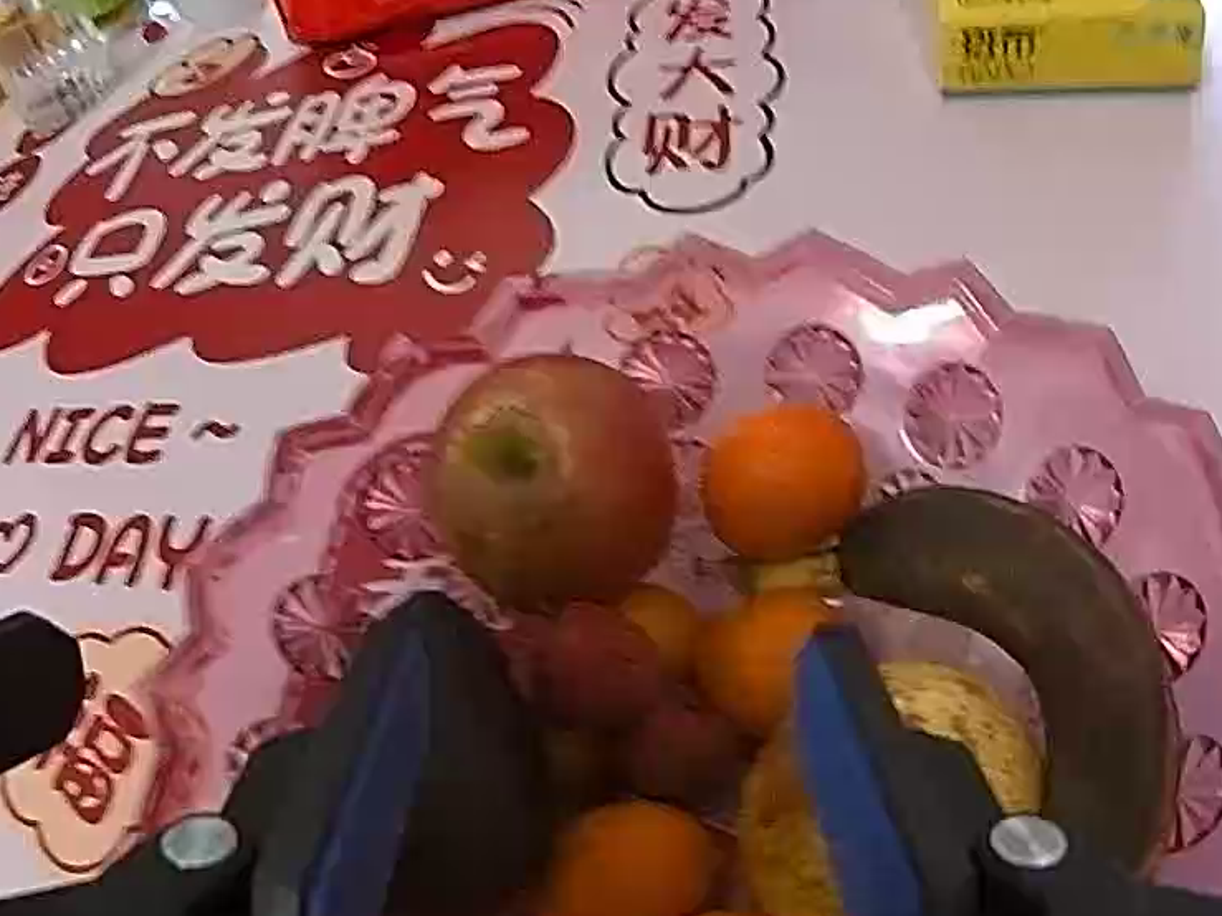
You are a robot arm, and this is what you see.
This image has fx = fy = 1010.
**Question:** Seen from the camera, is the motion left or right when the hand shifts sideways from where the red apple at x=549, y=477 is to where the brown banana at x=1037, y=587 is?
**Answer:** right

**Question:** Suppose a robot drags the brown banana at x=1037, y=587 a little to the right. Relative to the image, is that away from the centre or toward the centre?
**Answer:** away from the centre

